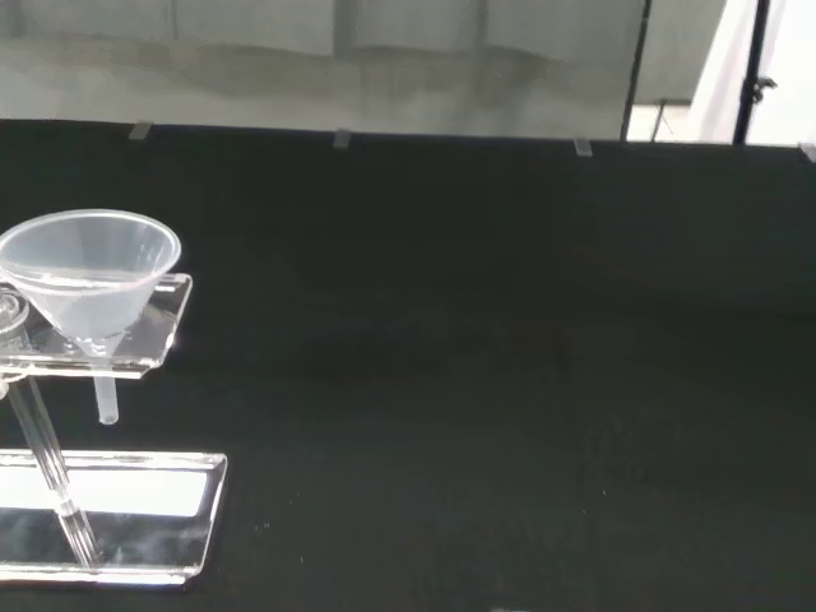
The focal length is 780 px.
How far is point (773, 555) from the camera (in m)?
0.525
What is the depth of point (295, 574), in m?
0.497
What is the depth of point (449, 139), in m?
0.985
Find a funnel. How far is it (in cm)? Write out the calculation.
Location: (89, 268)
Endpoints: (28, 221), (145, 303)
Apparent size = sqrt((145 - 28)^2 + (303 - 221)^2) = 143 px
True size: about 7.8 cm
Depth = focal length * true size / apparent size = 780 * 7.8 / 143 = 42.5 cm
